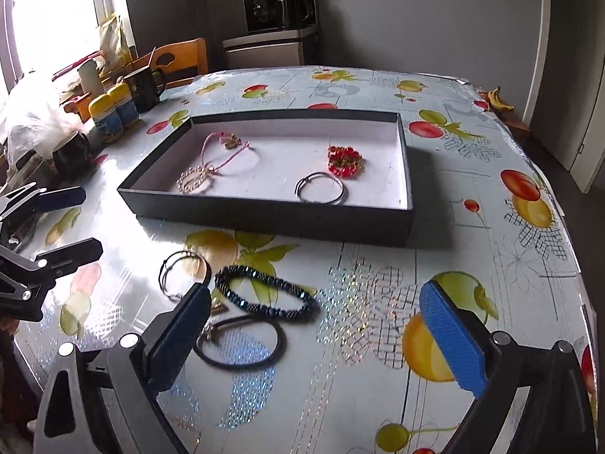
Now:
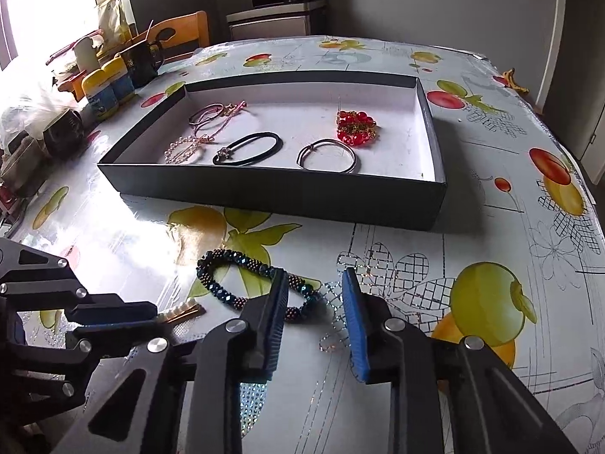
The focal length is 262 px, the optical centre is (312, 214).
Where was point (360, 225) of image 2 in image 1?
[347, 244]
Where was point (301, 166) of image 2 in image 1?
[298, 196]
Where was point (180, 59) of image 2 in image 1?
[180, 85]
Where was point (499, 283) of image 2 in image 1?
[464, 288]
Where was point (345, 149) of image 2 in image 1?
[335, 181]
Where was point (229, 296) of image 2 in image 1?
[243, 302]
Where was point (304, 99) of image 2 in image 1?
[299, 134]
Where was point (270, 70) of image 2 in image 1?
[267, 104]
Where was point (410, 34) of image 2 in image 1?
[399, 58]
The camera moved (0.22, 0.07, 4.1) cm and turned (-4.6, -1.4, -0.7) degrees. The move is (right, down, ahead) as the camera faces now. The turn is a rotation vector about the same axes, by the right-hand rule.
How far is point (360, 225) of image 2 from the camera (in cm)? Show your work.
Match in image 1: (347, 244)
Lens distortion: small
With the camera's turn undone = (347, 244) rotated by (4.6, 1.4, 0.7) degrees = (353, 223)
Parallax in x = 353 - 360 = -7 px, too small to triangulate
Depth ~ 16.6 cm
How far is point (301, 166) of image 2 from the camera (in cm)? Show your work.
Match in image 1: (298, 196)
Lens distortion: small
With the camera's turn undone = (298, 196) rotated by (4.6, 1.4, 0.7) degrees = (305, 175)
Parallax in y = 175 - 166 = 9 px, too small to triangulate
Depth ~ 20.5 cm
